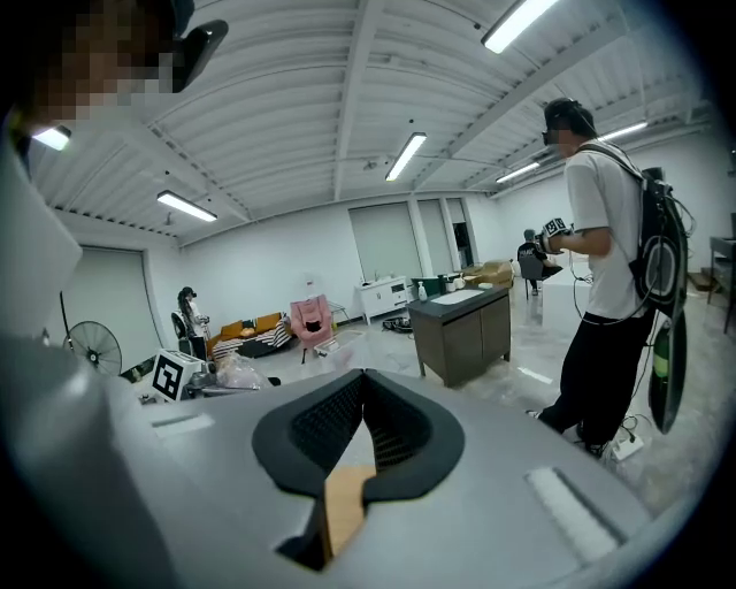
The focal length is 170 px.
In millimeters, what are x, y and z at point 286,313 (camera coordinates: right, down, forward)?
(-1763, 547, 3670)

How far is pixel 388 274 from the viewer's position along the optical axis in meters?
4.190

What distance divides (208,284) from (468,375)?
5060 mm

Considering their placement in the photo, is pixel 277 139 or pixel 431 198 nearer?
pixel 277 139

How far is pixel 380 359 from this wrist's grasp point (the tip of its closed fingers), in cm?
221.1

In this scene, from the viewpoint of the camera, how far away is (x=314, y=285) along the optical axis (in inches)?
143.07

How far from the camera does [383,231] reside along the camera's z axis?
4.138 m

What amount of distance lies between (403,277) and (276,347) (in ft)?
9.525

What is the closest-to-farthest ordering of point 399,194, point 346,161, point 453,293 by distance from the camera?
point 453,293
point 346,161
point 399,194

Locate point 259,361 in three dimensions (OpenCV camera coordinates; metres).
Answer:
(-1.893, 1.295, 2.680)

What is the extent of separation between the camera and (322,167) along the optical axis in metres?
2.471

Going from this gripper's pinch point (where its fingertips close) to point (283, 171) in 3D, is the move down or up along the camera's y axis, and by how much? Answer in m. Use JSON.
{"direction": "up", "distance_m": 1.887}

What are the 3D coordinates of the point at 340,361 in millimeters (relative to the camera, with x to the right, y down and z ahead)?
(-321, 938, 2129)

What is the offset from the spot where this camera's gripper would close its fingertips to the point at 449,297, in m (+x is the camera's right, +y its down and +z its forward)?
(0.719, 0.019, 1.299)

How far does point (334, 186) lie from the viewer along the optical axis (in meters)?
3.238

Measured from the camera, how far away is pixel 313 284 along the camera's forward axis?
142.58 inches

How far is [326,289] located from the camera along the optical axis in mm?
3812

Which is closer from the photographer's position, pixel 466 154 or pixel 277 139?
pixel 277 139

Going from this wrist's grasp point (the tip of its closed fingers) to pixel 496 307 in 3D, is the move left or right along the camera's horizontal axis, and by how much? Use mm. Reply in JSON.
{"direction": "right", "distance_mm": 1077}

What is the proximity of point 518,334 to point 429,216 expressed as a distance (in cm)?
369.8

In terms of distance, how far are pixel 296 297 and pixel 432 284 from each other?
2956 mm

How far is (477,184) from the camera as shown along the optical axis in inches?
158.51

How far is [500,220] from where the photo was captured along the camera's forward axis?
15.619 feet

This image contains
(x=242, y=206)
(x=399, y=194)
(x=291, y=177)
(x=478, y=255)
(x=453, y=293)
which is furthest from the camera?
(x=478, y=255)

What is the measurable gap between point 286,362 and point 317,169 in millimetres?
3191

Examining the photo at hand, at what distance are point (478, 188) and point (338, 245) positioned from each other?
4.556 m

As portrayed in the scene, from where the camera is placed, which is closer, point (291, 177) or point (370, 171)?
point (291, 177)
